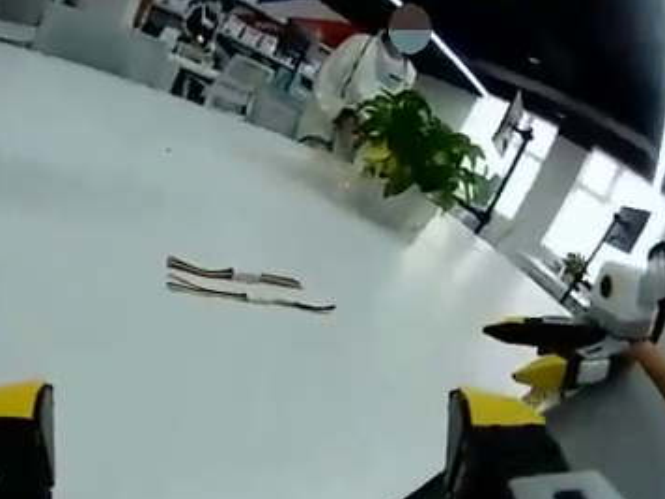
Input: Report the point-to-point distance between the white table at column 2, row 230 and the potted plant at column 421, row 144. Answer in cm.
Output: 84.3
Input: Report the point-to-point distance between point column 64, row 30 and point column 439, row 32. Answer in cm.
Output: 528.3
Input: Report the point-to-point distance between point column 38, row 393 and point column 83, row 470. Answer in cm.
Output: 9.9
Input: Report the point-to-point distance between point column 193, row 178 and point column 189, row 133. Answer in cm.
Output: 29.0
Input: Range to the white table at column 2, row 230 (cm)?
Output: 23.0
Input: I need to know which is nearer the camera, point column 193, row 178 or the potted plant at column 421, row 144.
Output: point column 193, row 178
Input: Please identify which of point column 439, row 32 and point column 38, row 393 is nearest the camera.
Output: point column 38, row 393
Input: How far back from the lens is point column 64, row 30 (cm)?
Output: 82.5
